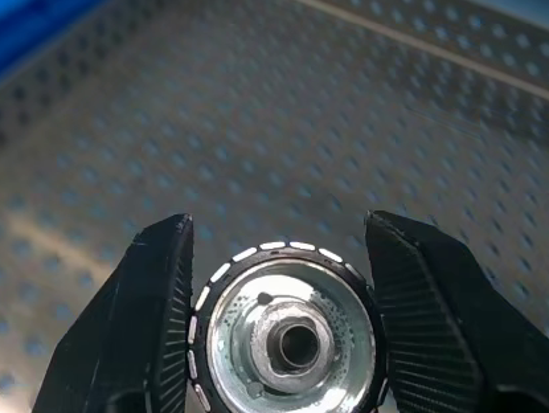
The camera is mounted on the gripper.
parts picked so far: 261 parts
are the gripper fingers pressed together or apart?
they're apart, with a gap between them.
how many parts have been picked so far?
261 parts have been picked so far.
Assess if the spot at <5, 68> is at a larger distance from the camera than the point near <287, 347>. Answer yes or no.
Yes.
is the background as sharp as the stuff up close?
no, the background is blurrier than the things close to the camera.
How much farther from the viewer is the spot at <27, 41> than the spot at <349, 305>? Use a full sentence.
Measured from the camera, the spot at <27, 41> sits behind the spot at <349, 305> by 16.5cm.
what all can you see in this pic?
two black gripper fingers, a round metal part with a dark segmented rim, a perforated metal surface and a bit of blue at the top left.
